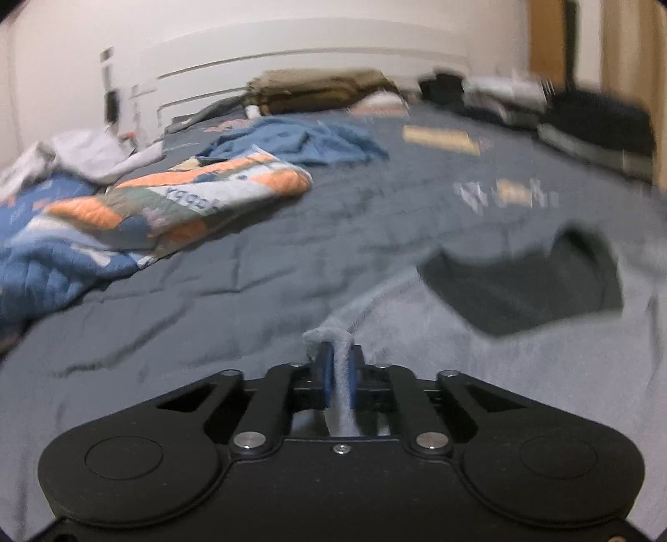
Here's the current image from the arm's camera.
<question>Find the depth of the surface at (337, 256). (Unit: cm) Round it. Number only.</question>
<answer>26</answer>
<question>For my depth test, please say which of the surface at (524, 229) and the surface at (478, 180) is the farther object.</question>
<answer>surface at (478, 180)</answer>
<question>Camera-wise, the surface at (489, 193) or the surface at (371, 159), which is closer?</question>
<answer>surface at (489, 193)</answer>
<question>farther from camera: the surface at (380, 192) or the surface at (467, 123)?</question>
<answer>surface at (467, 123)</answer>
